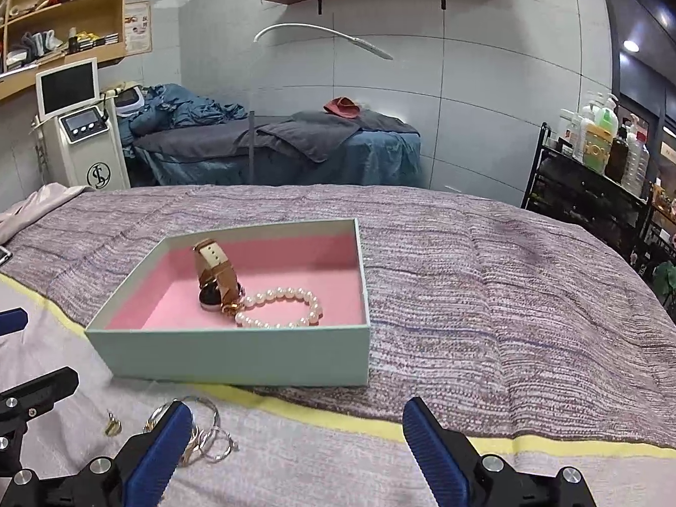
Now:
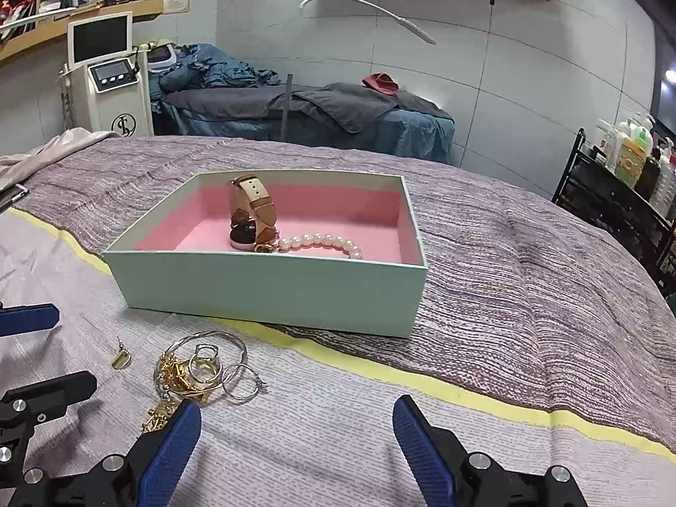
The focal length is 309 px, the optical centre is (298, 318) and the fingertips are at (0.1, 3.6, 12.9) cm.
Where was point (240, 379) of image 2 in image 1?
[215, 439]
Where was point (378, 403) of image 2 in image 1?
[337, 452]
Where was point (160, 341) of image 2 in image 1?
[144, 408]
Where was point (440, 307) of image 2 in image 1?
[399, 348]
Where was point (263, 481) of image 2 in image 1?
out of view
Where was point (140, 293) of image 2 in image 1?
[122, 365]
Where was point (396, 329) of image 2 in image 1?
[353, 379]
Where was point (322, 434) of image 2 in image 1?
[288, 484]
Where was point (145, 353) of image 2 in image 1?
[132, 420]
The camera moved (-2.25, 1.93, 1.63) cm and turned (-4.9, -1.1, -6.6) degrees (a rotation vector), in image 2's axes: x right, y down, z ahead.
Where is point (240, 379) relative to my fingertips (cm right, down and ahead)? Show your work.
Same point in image 1: (215, 439)
Lens distortion: too large to triangulate
Depth ~ 15.8 cm
Right of the camera = (x - centre x) * depth / focal length = (240 - 298) * 15.8 / 309 = -3.0 cm
Down from the camera = (y - centre y) * depth / focal length = (379 - 318) * 15.8 / 309 = 3.1 cm
From the fingertips = (right, down, depth) - fingertips = (-3.0, 3.1, 15.8) - (0.1, 3.6, 12.9) = (-3.1, -0.5, 2.9) cm
Between the fingers? no
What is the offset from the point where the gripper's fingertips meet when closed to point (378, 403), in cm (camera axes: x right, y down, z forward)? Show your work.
Same point in image 1: (337, 452)
Lens distortion: small
With the camera's turn undone = (337, 452) rotated by (4.9, 1.1, 6.6) degrees = (328, 426)
Disparity in x = 328 - 378 = -50 px
Pixels from centre = 328 - 298 = 30 px
Depth = (focal length * move right - pixels from centre * move ahead) / disparity = (309 * (-2.25) - 30 * 1.63) / (-50) = (-695.25 - 48.9) / (-50) = -744.15 / (-50) = 14.9 cm
Right of the camera ~ 4.0 cm
Down from the camera ~ 4.3 cm
From the fingertips = (right, down, depth) - fingertips = (4.0, 4.3, 14.9) - (0.1, 3.6, 12.9) = (3.9, 0.7, 2.0) cm
Between the fingers? no
